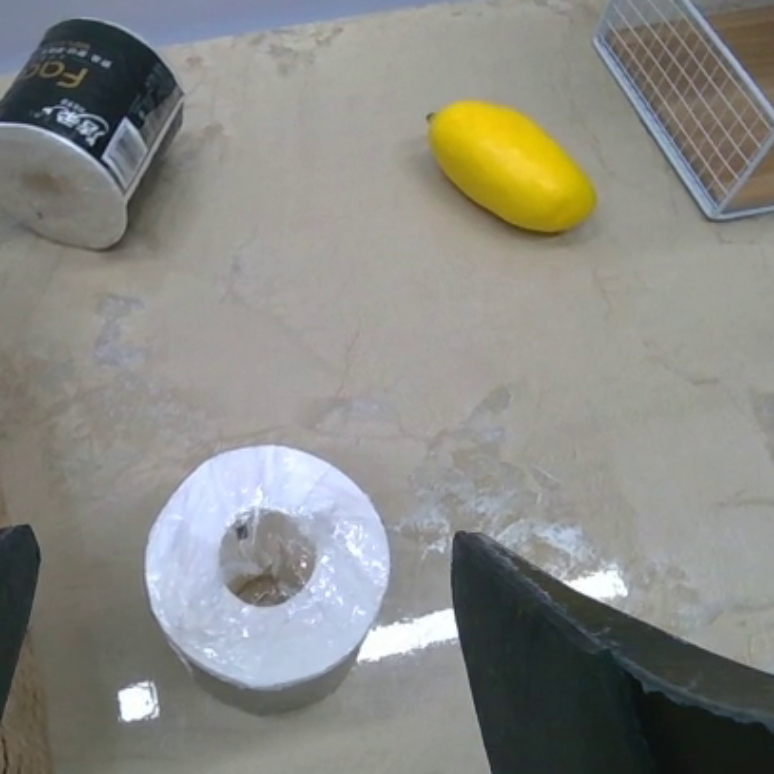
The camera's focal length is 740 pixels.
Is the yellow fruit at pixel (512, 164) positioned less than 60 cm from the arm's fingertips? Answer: yes
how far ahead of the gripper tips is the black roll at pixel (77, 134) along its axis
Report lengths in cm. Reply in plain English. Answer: Along the tool axis, the black roll at pixel (77, 134) sits beyond the tool tip by 32.3 cm.
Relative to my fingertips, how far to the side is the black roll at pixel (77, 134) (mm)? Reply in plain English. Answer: Centering the tool tip on the black roll at pixel (77, 134) calls for a sideways translation of 106 mm left.
